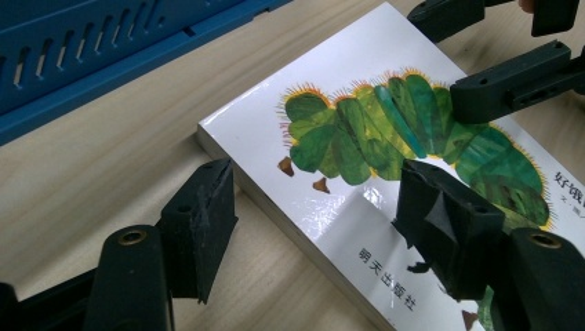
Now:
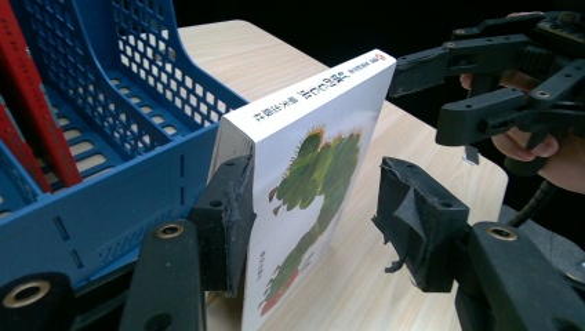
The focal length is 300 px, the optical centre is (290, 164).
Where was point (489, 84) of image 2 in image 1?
moved
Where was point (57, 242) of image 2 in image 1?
out of view
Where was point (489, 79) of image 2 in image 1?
moved
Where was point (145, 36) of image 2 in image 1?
out of view
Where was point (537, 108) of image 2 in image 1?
moved
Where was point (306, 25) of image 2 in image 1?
out of view
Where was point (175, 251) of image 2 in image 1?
on the gripper
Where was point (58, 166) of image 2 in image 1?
out of view
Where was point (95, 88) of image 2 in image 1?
out of view
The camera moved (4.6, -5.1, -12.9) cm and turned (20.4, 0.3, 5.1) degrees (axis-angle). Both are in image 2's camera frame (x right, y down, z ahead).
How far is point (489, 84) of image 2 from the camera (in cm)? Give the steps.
Same point in image 1: it moved, so can't triangulate
Estimated depth ≈ 20.8 cm
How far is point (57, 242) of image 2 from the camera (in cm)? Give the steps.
Same point in image 1: out of view, so can't triangulate
Estimated depth ≈ 17.3 cm
